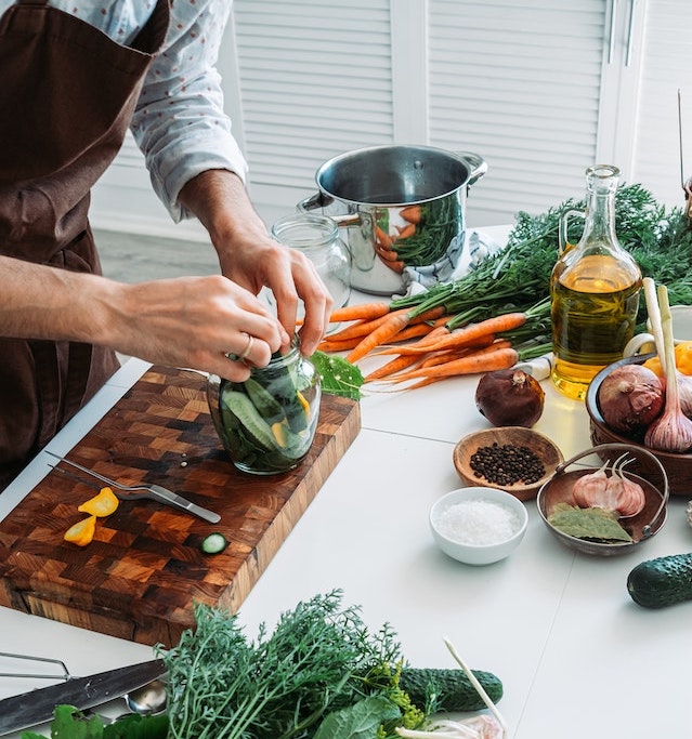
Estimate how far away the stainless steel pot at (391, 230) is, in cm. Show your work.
Endpoints: (297, 207), (465, 207)
True span ≈ 30.1 cm
Span in pixels = 465 − 297 = 168 px
Focal length ≈ 990 px
Distance = focal length × true span ÷ span in pixels = 990 × 30.1 ÷ 168 = 177.4 cm
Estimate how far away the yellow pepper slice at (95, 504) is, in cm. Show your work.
Endpoints: (79, 512), (110, 489)
True span ≈ 4.9 cm
Span in pixels = √((110 − 79)² + (512 − 489)²) = 39 px
Distance = focal length × true span ÷ span in pixels = 990 × 4.9 ÷ 39 = 124.4 cm
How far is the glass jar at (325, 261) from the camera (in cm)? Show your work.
Endpoints: (277, 221), (347, 304)
True span ≈ 18.2 cm
Span in pixels = √((347 − 277)² + (304 − 221)²) = 109 px
Distance = focal length × true span ÷ span in pixels = 990 × 18.2 ÷ 109 = 165.3 cm
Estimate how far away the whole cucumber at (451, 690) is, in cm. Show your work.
Endpoints: (401, 688), (502, 692)
True span ≈ 10.1 cm
Span in pixels = √((502 − 401)² + (692 − 688)²) = 101 px
Distance = focal length × true span ÷ span in pixels = 990 × 10.1 ÷ 101 = 99.0 cm
